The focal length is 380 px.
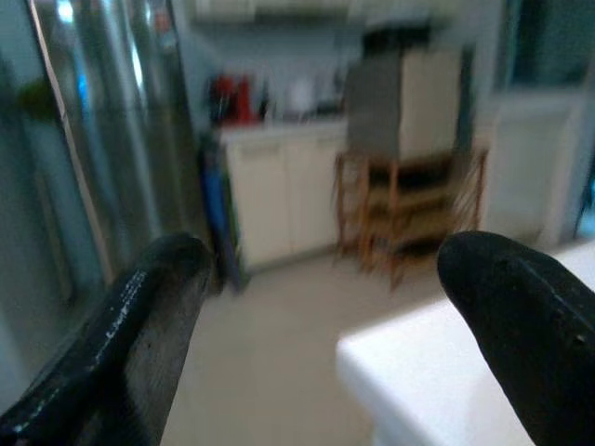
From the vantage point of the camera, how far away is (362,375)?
0.857ft

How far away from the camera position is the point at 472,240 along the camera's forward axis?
92 millimetres

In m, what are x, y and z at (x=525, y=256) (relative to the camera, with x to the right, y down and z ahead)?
(0.047, 0.008, 0.077)

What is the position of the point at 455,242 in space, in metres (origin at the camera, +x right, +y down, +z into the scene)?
(0.040, 0.006, 0.097)

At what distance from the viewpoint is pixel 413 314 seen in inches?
12.33

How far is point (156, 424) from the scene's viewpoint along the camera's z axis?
72mm

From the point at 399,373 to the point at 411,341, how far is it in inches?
1.42

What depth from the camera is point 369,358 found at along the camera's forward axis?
271mm

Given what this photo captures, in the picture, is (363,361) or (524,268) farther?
(363,361)

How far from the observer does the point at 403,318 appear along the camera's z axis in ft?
1.02

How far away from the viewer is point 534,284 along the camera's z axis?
69mm

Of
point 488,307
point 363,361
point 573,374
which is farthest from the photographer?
point 363,361

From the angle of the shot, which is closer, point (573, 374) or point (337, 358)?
point (573, 374)

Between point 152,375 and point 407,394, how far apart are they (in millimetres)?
210

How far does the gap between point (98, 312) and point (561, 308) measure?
80 millimetres

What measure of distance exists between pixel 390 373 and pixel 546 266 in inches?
8.13

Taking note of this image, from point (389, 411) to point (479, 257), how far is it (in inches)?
7.55

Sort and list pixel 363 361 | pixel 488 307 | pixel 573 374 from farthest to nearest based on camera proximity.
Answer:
pixel 363 361
pixel 488 307
pixel 573 374

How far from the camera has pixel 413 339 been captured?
28.5 cm

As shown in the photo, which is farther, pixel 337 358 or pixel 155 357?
pixel 337 358

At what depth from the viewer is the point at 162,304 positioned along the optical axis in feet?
0.24

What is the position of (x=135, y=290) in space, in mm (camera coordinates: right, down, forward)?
(-31, 13, 70)
